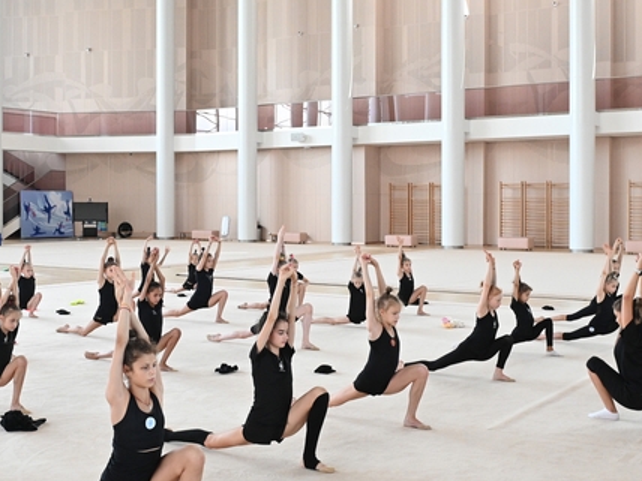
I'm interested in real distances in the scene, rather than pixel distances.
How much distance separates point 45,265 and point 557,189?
62.5 ft

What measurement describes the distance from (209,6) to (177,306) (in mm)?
27738

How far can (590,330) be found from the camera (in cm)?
1103

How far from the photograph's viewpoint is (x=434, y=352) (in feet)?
34.5

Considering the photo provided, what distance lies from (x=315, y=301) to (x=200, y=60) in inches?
1033

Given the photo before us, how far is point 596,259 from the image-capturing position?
2639cm

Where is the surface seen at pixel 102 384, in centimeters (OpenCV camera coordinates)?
(-214, 141, 819)

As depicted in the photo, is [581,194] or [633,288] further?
[581,194]

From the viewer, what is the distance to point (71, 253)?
2754 centimetres

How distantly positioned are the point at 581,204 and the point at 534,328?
65.8 ft

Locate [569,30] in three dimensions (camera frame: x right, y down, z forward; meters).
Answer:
(9.01, -7.68, 31.42)

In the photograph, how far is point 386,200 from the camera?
1386 inches

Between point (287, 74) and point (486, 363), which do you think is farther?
point (287, 74)

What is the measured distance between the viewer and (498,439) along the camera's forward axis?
21.7 feet

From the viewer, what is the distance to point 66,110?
40049mm

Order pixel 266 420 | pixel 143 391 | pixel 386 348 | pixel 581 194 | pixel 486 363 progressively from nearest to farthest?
pixel 143 391 → pixel 266 420 → pixel 386 348 → pixel 486 363 → pixel 581 194

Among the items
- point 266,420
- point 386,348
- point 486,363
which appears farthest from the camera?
point 486,363

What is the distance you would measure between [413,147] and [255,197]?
691cm

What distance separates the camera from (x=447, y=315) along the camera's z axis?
45.6 feet

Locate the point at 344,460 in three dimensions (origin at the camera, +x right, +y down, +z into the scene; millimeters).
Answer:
(154, 1535, 6010)

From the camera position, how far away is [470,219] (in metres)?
33.9

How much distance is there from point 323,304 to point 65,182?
28110 millimetres
